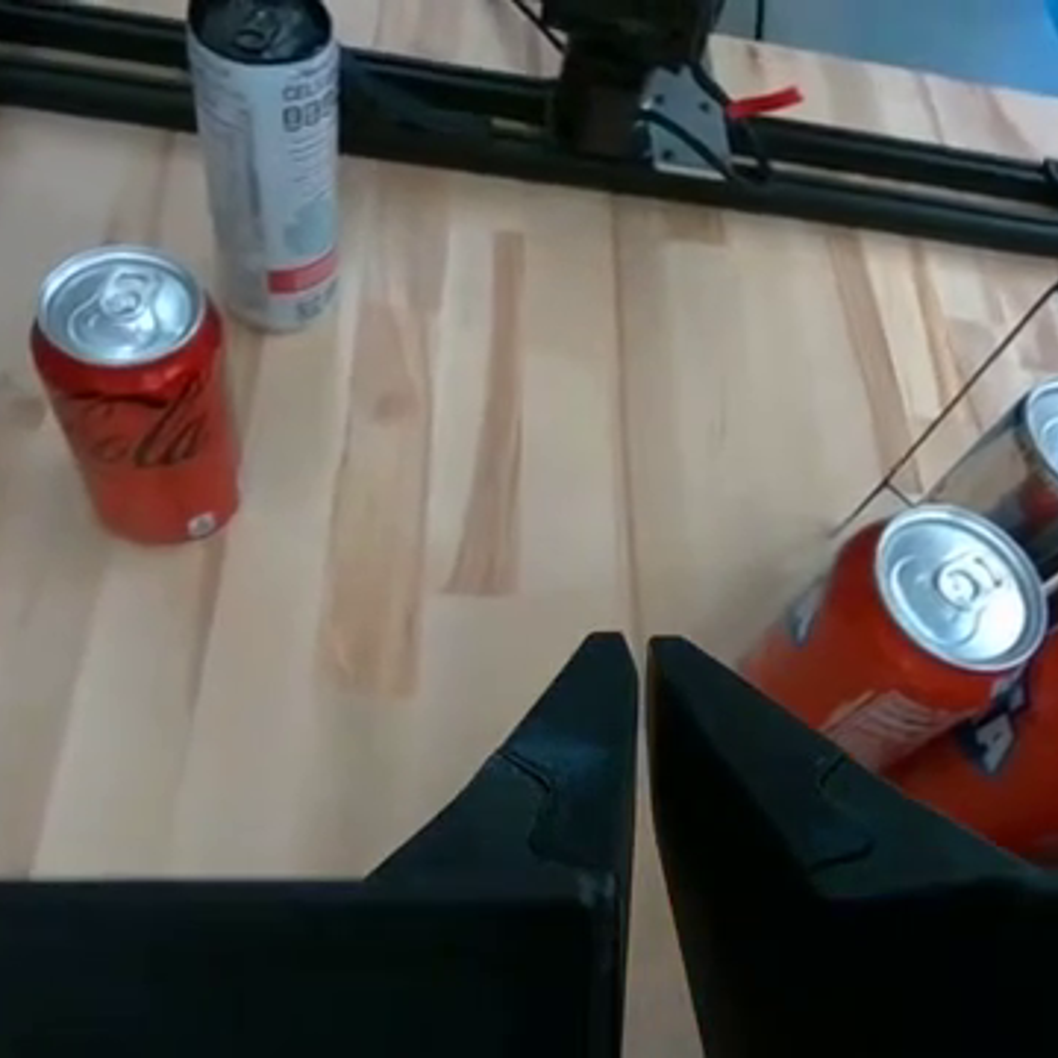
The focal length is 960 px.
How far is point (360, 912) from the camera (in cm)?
3.4
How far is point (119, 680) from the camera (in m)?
0.383
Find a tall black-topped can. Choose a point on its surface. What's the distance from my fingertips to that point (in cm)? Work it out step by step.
Where the fingertips would meet: at (657, 684), depth ≈ 10.9 cm
Tall black-topped can: at (263, 45), depth ≈ 36.2 cm
Forward = object depth − fingertip depth = 36.2 − 10.9 = 25.3 cm
Right of the fingertips ≈ -12.6 cm
Down from the fingertips ≈ -20.0 cm
Distance = √(forward² + right² + down²) = √(25.3² + (-12.6)² + (-20.0)²) = 34.6 cm
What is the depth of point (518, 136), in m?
0.570
